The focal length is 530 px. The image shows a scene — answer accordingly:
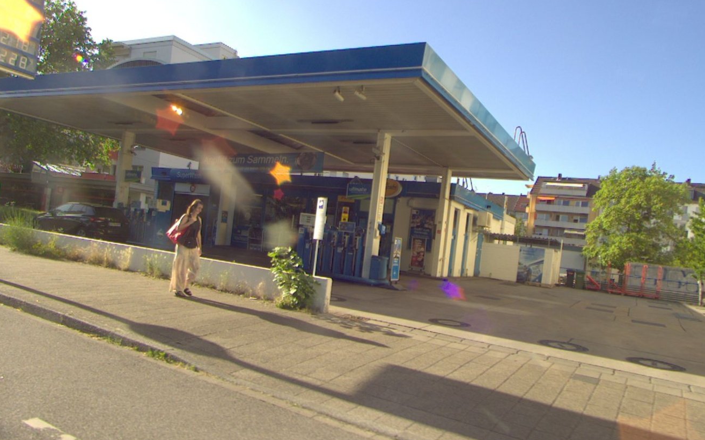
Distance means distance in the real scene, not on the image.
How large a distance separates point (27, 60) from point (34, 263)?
14.1 feet

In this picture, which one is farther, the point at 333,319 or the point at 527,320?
the point at 527,320

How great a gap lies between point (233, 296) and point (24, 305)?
3712 millimetres

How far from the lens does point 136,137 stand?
78.4 ft

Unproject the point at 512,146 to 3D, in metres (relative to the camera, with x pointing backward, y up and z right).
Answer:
(-18.32, 2.42, 5.47)

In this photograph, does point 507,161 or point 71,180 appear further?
point 71,180

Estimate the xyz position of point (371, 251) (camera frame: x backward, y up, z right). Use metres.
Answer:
(-16.22, -0.95, 0.56)

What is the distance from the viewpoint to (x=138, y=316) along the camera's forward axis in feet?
24.8

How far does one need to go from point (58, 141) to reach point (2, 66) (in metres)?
30.5

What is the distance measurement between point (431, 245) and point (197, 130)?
34.5ft

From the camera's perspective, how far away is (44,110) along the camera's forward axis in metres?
19.8

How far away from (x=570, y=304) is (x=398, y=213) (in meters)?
8.62

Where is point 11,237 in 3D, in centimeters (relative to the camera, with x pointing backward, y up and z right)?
(-1376, -45, -898)

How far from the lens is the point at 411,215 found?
915 inches

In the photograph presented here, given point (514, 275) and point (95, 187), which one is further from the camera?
point (95, 187)

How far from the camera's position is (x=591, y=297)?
22.3 metres

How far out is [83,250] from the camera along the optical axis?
13.2 metres

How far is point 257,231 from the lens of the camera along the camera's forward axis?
2677cm

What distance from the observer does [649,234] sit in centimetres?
4182

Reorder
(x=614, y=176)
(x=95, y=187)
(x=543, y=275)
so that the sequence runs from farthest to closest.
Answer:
(x=95, y=187) → (x=614, y=176) → (x=543, y=275)

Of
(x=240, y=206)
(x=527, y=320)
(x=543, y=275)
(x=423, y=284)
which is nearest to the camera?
(x=527, y=320)

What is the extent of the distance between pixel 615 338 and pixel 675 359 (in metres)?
1.75

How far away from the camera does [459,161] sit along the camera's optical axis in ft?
66.3
